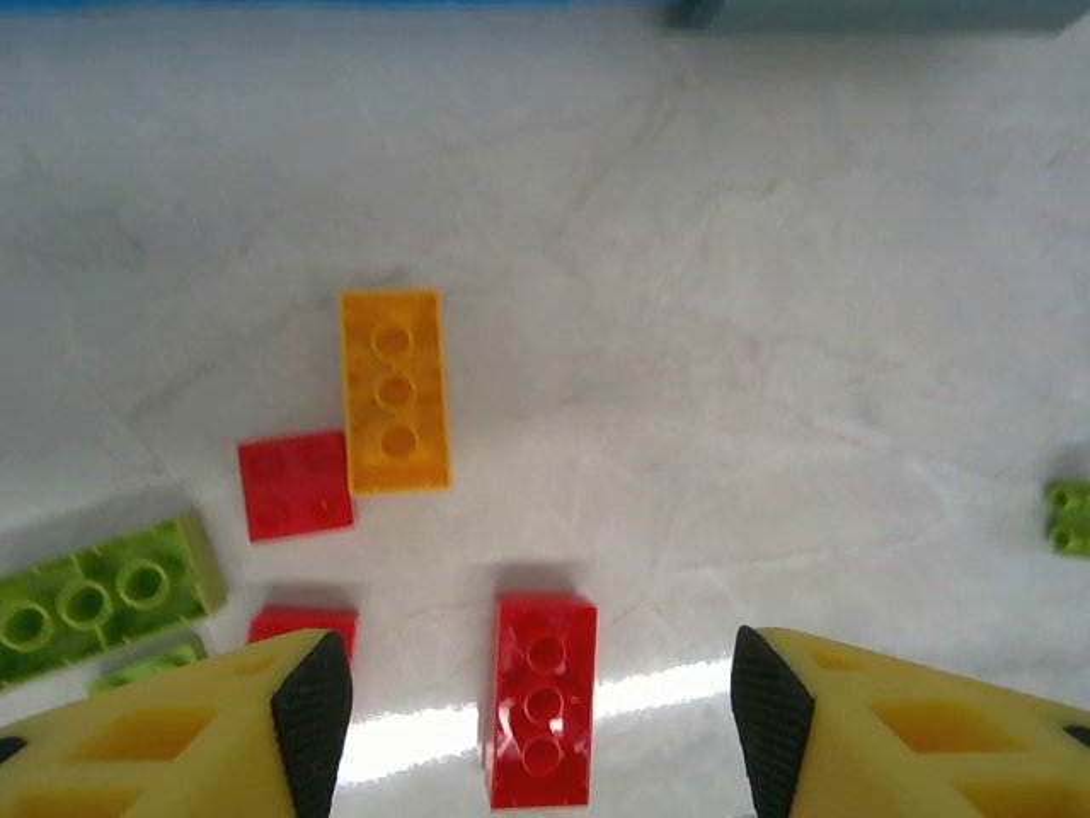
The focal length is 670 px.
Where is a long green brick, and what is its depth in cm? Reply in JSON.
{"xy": [103, 597], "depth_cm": 19.3}
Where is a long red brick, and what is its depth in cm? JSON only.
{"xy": [545, 699], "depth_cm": 21.4}
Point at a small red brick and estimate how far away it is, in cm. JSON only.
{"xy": [295, 484], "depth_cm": 20.5}
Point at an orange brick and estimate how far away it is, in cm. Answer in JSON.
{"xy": [394, 392], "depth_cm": 21.1}
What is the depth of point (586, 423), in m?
0.24
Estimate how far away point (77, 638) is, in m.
0.19
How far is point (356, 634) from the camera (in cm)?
22.3
